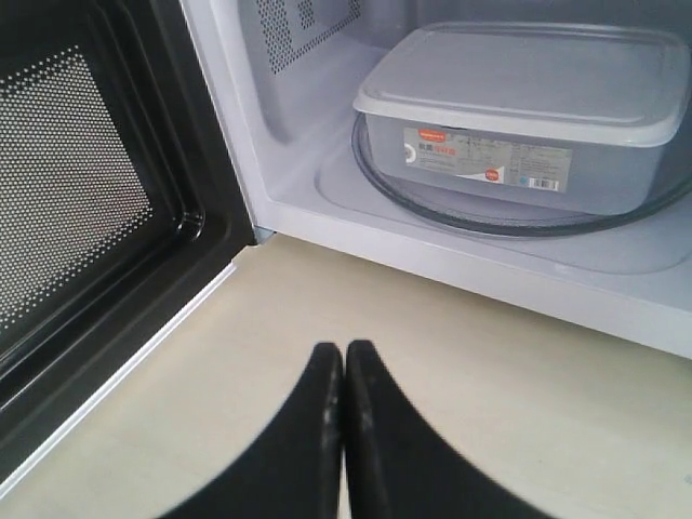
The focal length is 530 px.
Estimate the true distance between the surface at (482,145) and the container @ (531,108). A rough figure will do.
~0.03 m
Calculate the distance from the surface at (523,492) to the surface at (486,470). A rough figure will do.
~0.02 m
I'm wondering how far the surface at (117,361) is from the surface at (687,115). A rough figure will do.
~0.37 m
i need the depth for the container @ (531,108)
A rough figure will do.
~0.30 m
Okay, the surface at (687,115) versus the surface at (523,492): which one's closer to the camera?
the surface at (523,492)
